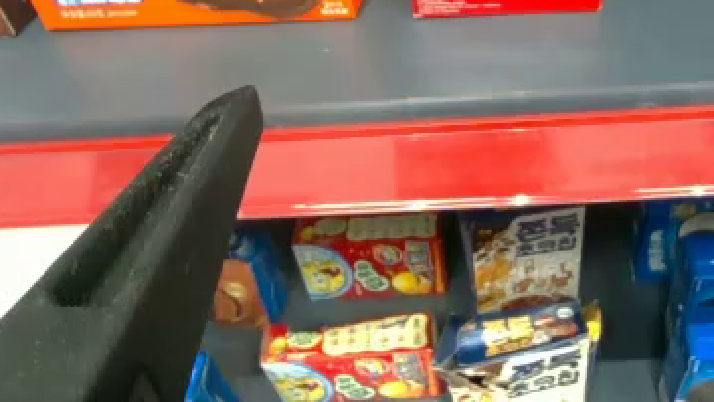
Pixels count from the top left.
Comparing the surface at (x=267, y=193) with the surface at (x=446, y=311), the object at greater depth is the surface at (x=446, y=311).
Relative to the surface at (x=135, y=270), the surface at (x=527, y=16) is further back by 22.3 cm.
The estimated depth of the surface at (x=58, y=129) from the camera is 31.1 cm.
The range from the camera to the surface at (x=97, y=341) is 8.2 cm.
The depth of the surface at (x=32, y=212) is 31.8 cm.
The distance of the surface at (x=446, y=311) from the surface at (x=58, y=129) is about 41.4 cm.
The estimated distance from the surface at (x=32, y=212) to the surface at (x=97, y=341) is 26.3 cm.
